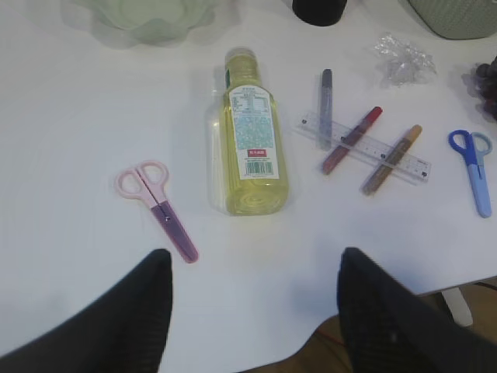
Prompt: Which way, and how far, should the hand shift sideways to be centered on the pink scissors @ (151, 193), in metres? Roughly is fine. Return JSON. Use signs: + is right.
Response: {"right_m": -0.11}

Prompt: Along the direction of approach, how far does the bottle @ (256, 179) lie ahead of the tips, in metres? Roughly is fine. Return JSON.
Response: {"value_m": 0.23}

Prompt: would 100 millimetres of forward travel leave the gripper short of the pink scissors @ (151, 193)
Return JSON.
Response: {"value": true}

